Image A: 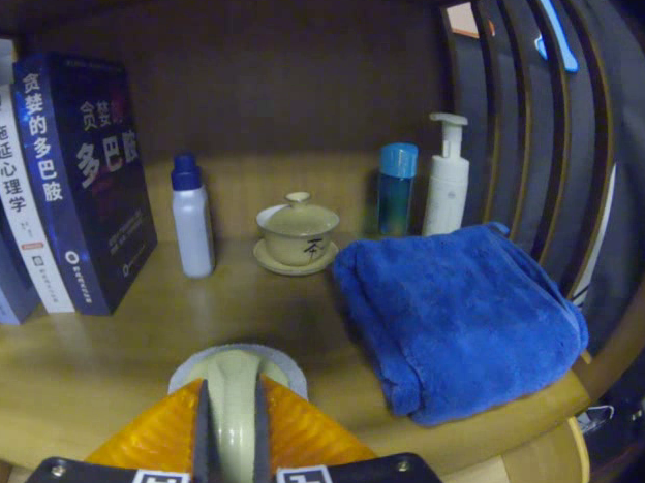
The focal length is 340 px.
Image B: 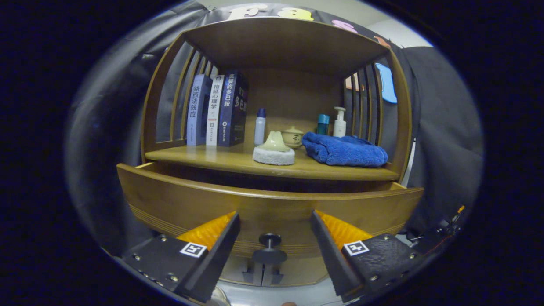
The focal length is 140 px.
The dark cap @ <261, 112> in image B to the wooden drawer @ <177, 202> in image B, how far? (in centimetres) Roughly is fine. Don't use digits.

thirty-eight centimetres

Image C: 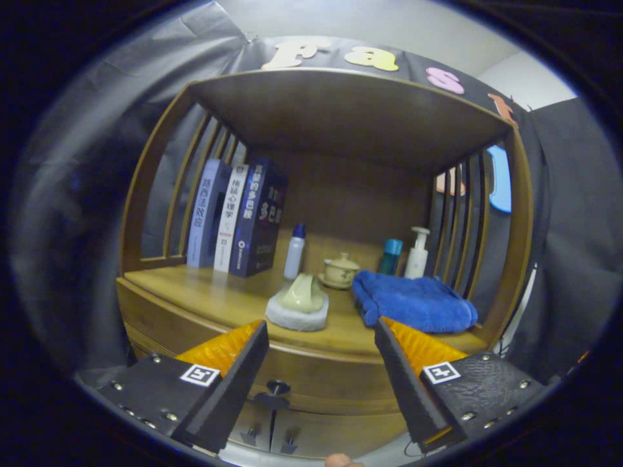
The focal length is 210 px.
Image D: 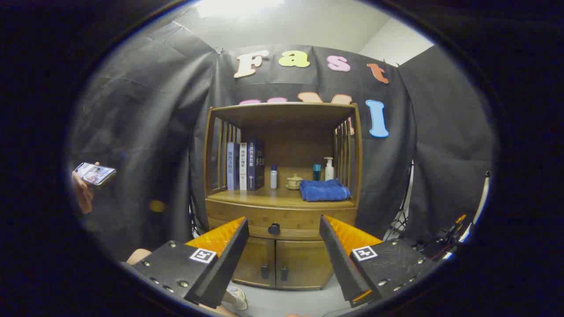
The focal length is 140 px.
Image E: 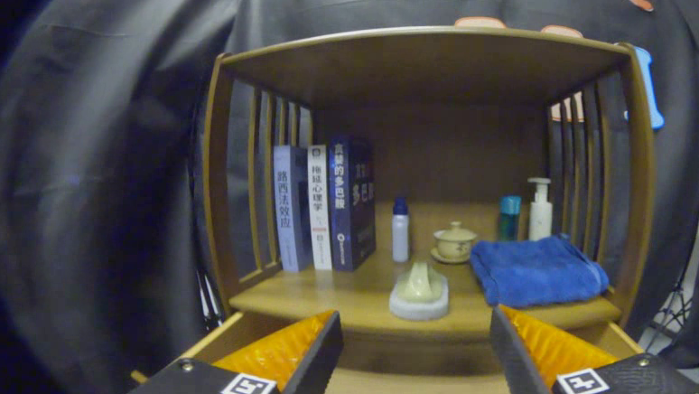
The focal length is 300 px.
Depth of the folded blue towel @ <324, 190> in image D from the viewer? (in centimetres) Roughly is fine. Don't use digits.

forty-eight centimetres

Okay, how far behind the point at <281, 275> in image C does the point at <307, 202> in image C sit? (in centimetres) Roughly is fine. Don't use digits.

nine centimetres

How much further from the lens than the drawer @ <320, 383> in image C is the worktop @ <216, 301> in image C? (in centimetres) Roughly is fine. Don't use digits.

eight centimetres

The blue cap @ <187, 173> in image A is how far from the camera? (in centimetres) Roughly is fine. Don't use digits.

twenty-eight centimetres

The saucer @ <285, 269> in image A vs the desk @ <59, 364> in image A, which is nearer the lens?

the desk

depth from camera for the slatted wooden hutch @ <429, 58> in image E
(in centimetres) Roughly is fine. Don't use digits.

thirty-six centimetres

